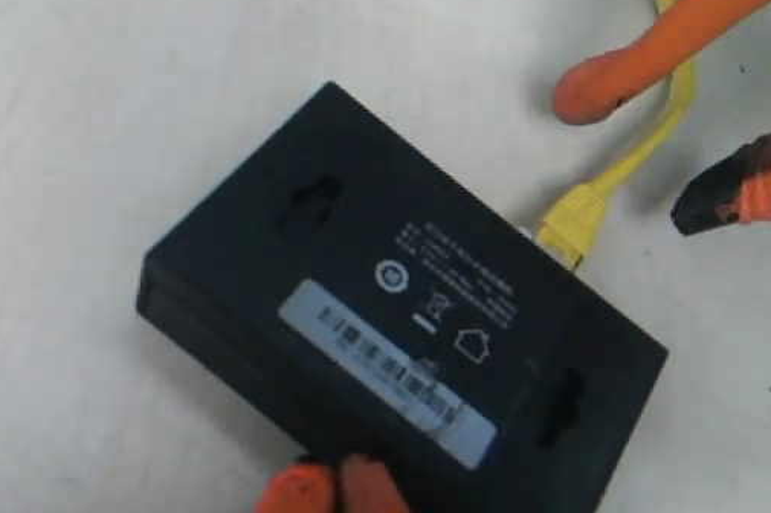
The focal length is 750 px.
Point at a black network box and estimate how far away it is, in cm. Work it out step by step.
Location: (341, 281)
Edges: (222, 185), (602, 494)
Size in the image = √((602 - 222)² + (494 - 185)²) = 490 px
Actual size ≈ 7.8 cm
Depth = focal length × actual size / size in the image = 750 × 7.8 / 490 = 11.9 cm
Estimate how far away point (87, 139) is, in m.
0.150
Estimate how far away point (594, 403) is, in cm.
12.6
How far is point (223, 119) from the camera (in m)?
0.162
